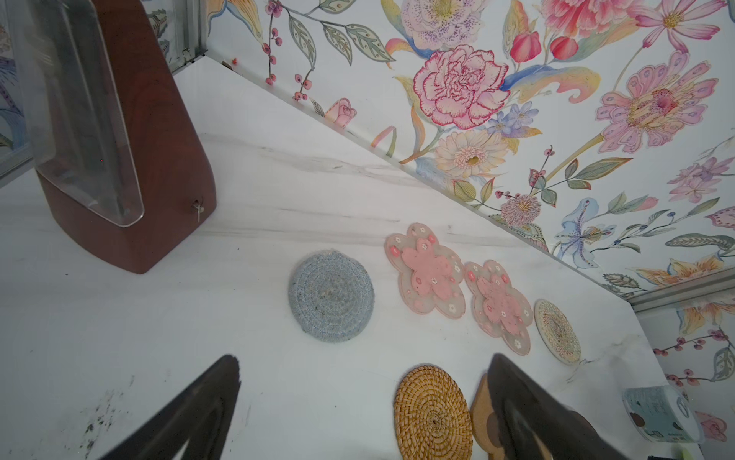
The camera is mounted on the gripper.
1. In your own frame, how far and which ways do you need to move to touch the tan rattan coaster @ [432, 414]?
Looks like 3.2 inches right, 8.9 inches down and 4.3 inches forward.
2. Compute the distance between the fingertips and the grey woven coaster @ [330, 289].
My estimate: 8.8 inches.
